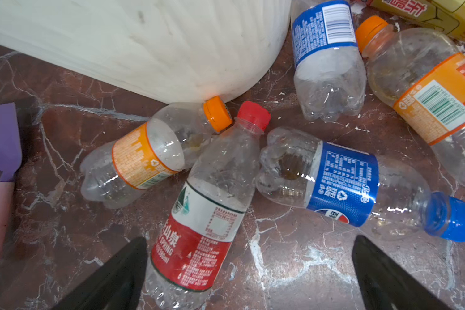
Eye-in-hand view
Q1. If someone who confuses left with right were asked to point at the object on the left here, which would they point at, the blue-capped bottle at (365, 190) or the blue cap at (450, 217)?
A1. the blue cap

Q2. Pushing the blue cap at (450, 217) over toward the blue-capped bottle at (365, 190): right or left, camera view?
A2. left

